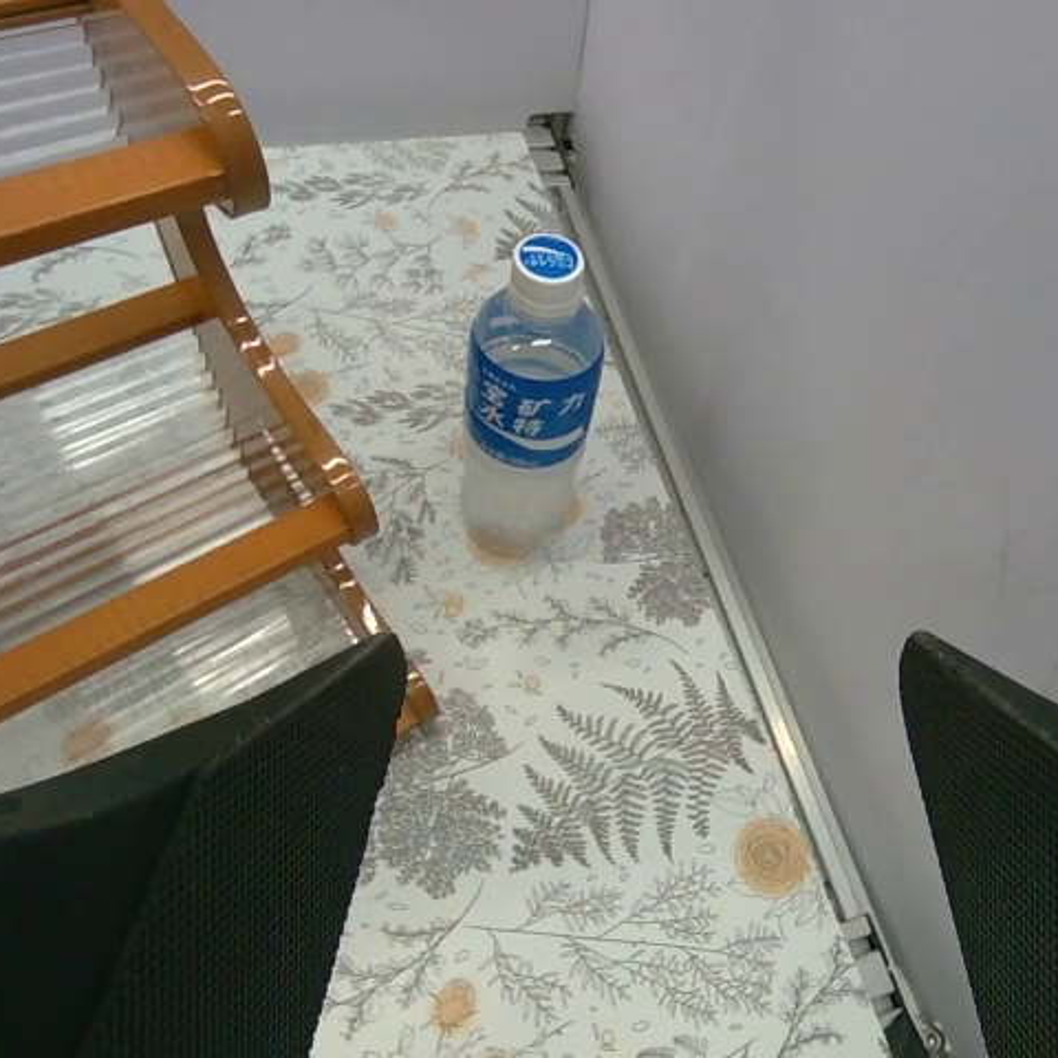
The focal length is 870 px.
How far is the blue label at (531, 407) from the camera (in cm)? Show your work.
Actual span ~ 6.0 cm
Endpoints: (465, 397), (591, 417)
Span in the image = sqrt((591 - 465)**2 + (417 - 397)**2) = 128 px
Distance from the camera = focal length * actual span / span in the image = 870 * 6.0 / 128 = 40.8 cm
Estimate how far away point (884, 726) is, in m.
0.449
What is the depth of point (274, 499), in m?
0.482
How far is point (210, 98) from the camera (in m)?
0.221
